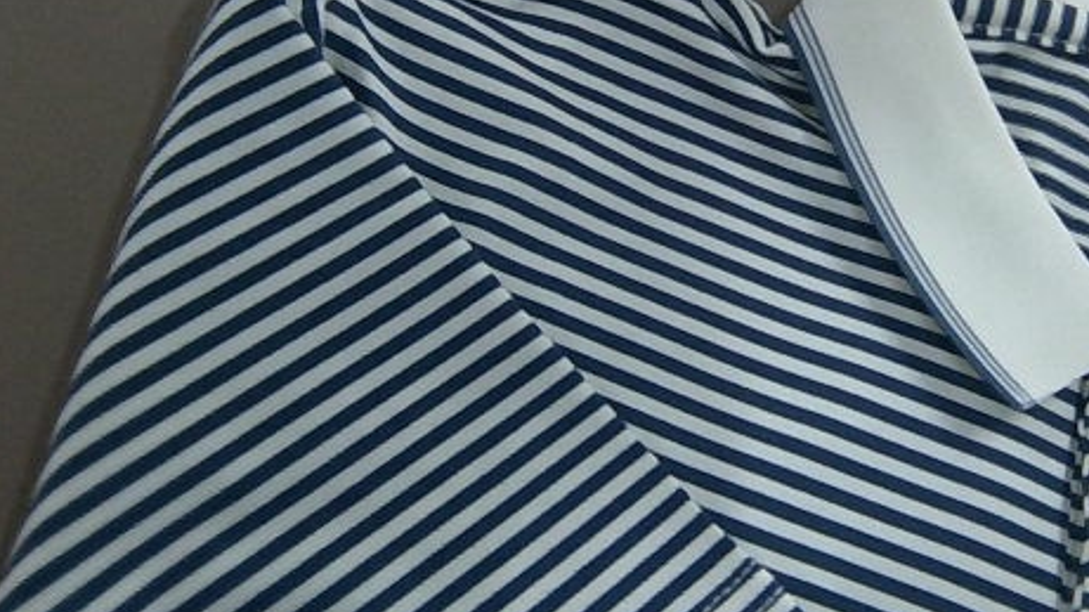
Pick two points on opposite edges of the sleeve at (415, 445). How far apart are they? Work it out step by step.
True span ≈ 13.2 cm
Endpoints: (95, 321), (778, 586)
Apparent span = √((778 - 95)² + (586 - 321)²) = 733 px
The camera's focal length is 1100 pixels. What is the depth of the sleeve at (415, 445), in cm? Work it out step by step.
Distance = focal length · true span / apparent span = 1100 · 13.2 / 733 = 19.8 cm
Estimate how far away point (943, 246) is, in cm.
23.9
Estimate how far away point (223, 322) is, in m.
0.20
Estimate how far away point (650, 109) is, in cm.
24.2
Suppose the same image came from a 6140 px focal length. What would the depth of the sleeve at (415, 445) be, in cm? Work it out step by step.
Distance = focal length · true span / apparent span = 6140 · 13.2 / 733 = 110.6 cm
